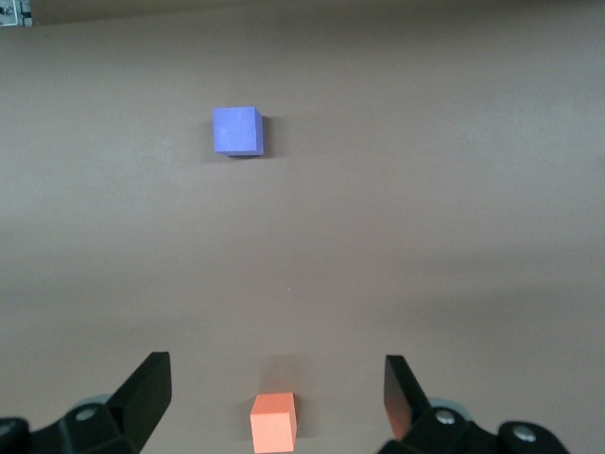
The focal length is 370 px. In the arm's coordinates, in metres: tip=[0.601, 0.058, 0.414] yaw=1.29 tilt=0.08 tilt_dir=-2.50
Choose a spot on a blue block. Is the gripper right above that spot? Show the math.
Blue block: pixel (236, 125)
Going straight down, the gripper lands at: (311, 247)
Error right in the picture ≈ -0.099 m
Error up in the picture ≈ 0.177 m
Picture right, in the arm's axes = (cos(yaw), sin(yaw)) = (cos(1.29), sin(1.29)) = (0.277, 0.961)
Picture up, in the arm's axes = (-sin(yaw), cos(yaw)) = (-0.961, 0.277)
Move = error right × picture right + error up × picture up = -0.099 × (0.277, 0.961) + 0.177 × (-0.961, 0.277) = (-0.198, -0.046) m
Target = tip + move = (0.601, 0.058) + (-0.198, -0.046) = (0.403, 0.012) m
Distance to move = √((-0.198)² + (-0.046)²) = 0.203 m
Lined up (within 0.02 m)? 0.203 ≥ 0.02, so no
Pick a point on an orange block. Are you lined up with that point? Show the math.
Orange block: pixel (271, 415)
Going straight down, the gripper lands at: (311, 247)
Error right in the picture ≈ -0.062 m
Error up in the picture ≈ -0.250 m
Picture right, in the arm's axes = (cos(yaw), sin(yaw)) = (cos(1.29), sin(1.29)) = (0.277, 0.961)
Picture up, in the arm's axes = (-sin(yaw), cos(yaw)) = (-0.961, 0.277)
Move = error right × picture right + error up × picture up = -0.062 × (0.277, 0.961) + (-0.250) × (-0.961, 0.277) = (0.223, -0.129) m
Target = tip + move = (0.601, 0.058) + (0.223, -0.129) = (0.824, -0.071) m
Distance to move = √(0.223² + (-0.129)²) = 0.258 m
Lined up (within 0.02 m)? 0.258 ≥ 0.02, so no
